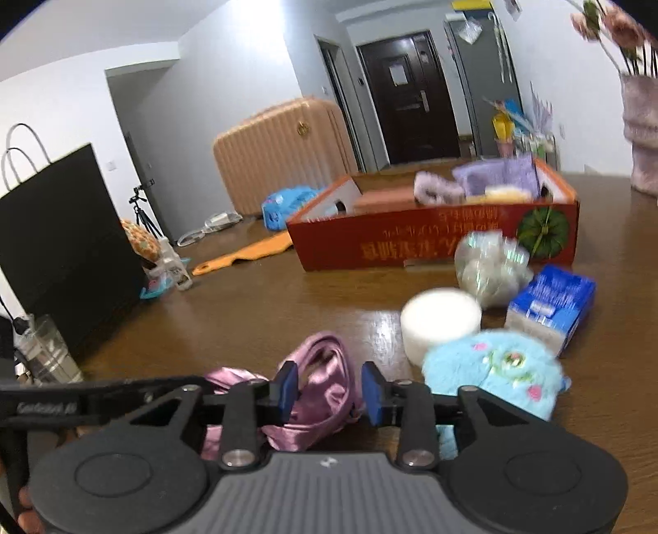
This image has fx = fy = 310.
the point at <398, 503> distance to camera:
1.6 in.
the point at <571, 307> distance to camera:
6.5 in.
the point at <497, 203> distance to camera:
9.4 in.
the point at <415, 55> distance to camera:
127.8 in.
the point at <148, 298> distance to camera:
19.6 in.
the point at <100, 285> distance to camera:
16.8 in.
